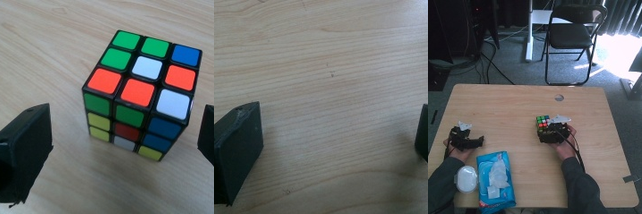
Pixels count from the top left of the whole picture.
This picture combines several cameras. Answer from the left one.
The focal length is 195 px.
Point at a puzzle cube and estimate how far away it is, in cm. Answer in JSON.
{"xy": [140, 94], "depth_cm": 9.9}
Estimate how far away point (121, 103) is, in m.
0.097
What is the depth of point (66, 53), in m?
0.198
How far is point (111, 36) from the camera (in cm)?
21.2
